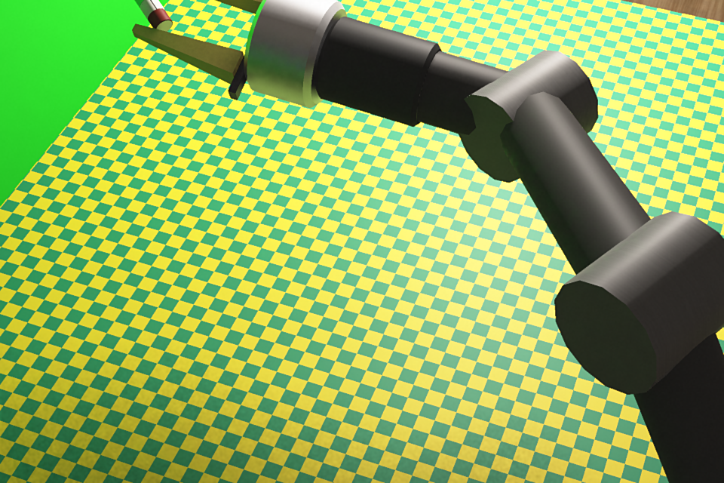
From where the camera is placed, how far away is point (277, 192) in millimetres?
1064

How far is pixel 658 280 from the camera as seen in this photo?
1.963 feet

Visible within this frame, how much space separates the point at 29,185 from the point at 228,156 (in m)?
0.170

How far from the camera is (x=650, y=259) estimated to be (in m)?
0.607

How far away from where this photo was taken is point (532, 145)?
765 millimetres

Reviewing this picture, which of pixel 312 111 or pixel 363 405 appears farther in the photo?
pixel 312 111

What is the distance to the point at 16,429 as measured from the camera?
2.940ft

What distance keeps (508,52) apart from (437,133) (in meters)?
0.137

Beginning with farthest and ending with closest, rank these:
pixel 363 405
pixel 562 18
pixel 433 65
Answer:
pixel 562 18 > pixel 363 405 > pixel 433 65

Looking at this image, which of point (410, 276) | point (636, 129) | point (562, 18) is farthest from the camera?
point (562, 18)

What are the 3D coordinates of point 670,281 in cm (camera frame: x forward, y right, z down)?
(60.0, 14.7, 1.9)

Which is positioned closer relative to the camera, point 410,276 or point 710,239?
point 710,239

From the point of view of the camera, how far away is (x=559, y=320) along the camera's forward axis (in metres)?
0.637

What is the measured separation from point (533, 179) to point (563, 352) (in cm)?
23.7

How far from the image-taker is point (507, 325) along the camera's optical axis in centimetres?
96.3

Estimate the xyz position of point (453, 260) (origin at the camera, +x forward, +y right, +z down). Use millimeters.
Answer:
(1010, 74, 15)

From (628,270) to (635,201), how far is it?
0.305 feet

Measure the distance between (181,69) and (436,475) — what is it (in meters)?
0.497

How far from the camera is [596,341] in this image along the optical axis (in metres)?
0.621

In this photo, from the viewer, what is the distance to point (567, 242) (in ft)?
2.241

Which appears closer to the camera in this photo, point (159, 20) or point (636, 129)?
point (159, 20)

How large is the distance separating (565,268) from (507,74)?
0.225 meters

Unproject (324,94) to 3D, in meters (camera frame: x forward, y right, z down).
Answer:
(0.863, -0.026, -0.101)
